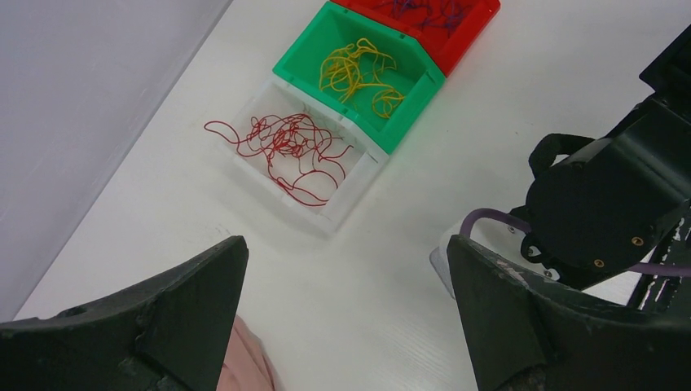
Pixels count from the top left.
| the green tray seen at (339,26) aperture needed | 11.8 centimeters |
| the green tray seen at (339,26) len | 18.3 centimeters |
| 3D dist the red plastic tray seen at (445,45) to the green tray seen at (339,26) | 14.2 centimeters |
